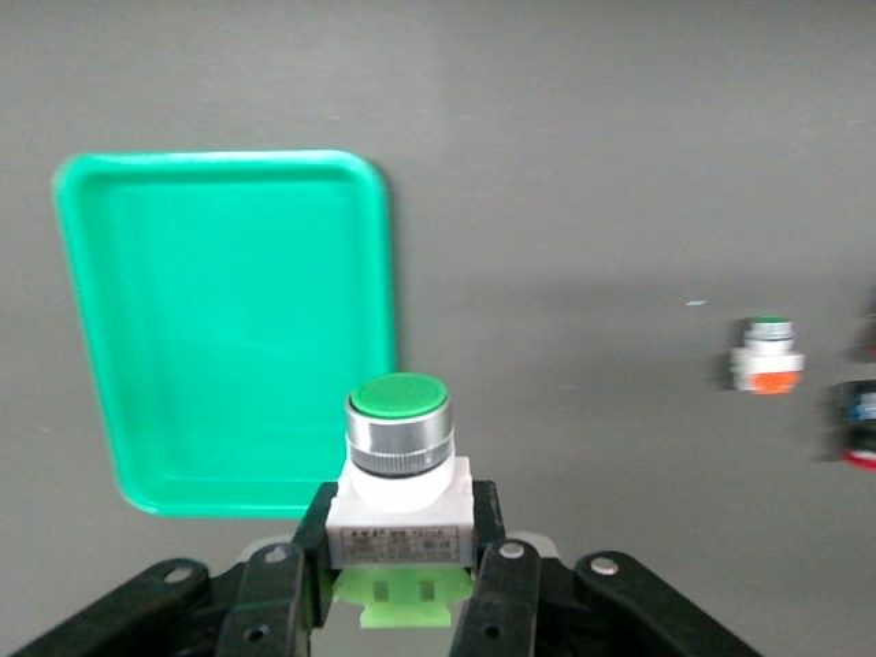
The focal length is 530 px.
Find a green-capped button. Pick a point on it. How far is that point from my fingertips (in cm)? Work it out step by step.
Where the fingertips would meet: pixel (408, 534), depth ≈ 16.4 cm
Green-capped button: pixel (403, 396), depth ≈ 14.4 cm
Ahead = object depth - fingertip depth = 14.4 - 16.4 = -2.0 cm
Right of the fingertips ≈ 0.0 cm
Down from the fingertips ≈ -4.5 cm
Total distance = √(ahead² + right² + down²) = √((-2.0)² + 0.0² + (-4.5)²) = 4.9 cm
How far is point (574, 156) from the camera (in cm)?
42.7
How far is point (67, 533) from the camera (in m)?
0.557
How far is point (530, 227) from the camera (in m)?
0.445
